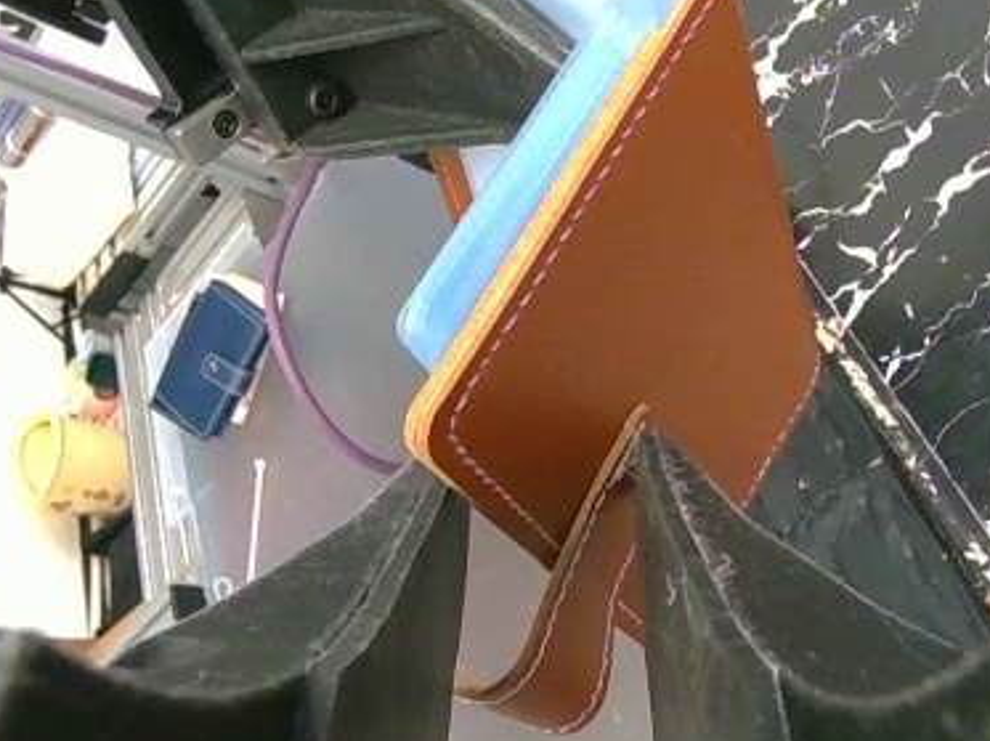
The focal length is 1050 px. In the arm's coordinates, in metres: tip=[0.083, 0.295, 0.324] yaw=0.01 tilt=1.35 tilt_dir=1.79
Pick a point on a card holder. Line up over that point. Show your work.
Card holder: pixel (646, 296)
Where the gripper would land: (566, 461)
Gap right in the image ≈ 0.020 m
Gap up in the image ≈ 0.019 m
Image right, in the arm's axes = (cos(yaw), sin(yaw)) = (cos(0.01), sin(0.01)) = (1.000, 0.010)
Image up, in the arm's axes = (-sin(yaw), cos(yaw)) = (-0.010, 1.000)
Move = gap right * image right + gap up * image up = 0.020 * (1.000, 0.010) + 0.019 * (-0.010, 1.000) = (0.020, 0.019) m
Target = tip + move = (0.083, 0.295) + (0.020, 0.019) = (0.103, 0.314) m
Distance to move = sqrt(0.020^2 + 0.019^2) = 0.028 m
Lined up to begin with (within 0.02 m)? 0.028 >= 0.02, so no
